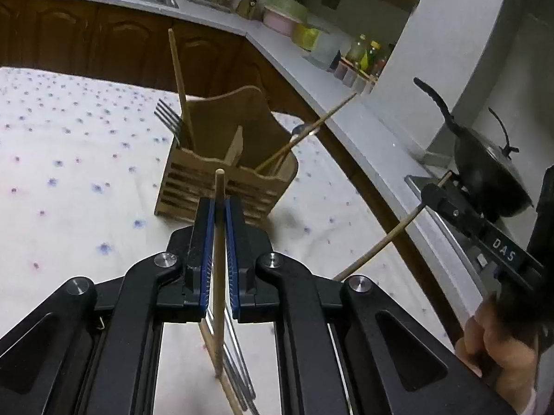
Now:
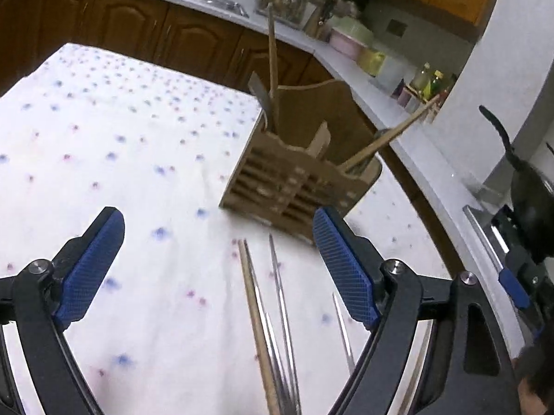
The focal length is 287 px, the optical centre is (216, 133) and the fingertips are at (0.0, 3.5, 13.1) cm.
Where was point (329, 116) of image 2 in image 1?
[245, 120]
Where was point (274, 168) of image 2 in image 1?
[195, 178]
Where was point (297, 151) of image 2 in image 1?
[213, 162]
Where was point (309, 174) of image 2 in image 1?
[228, 180]
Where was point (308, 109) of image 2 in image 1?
[222, 117]
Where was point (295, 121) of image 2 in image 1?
[211, 129]
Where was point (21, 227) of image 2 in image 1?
out of view
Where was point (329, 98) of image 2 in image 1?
[242, 105]
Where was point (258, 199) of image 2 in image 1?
[187, 205]
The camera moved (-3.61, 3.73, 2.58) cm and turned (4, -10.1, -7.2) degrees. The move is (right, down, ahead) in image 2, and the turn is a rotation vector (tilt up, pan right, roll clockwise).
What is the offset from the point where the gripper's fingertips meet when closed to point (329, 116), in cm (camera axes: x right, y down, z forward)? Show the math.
In image 1: (245, 120)
Lens distortion: too large to triangulate
Estimated depth: about 31.6 cm
Right of the camera: about 13.3 cm
Down from the camera: about -2.0 cm
Offset = (right, down, depth) - fingertips = (13.3, -2.0, 31.6) - (0.0, 3.5, 13.1) = (13.3, -5.5, 18.5) cm
Between the fingers? no
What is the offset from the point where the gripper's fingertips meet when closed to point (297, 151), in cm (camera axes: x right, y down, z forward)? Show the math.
In image 1: (213, 162)
Lens distortion: too large to triangulate
Estimated depth: about 27.7 cm
Right of the camera: about 8.1 cm
Down from the camera: about 1.9 cm
Offset = (right, down, depth) - fingertips = (8.1, 1.9, 27.7) - (0.0, 3.5, 13.1) = (8.1, -1.6, 14.6) cm
Between the fingers? no
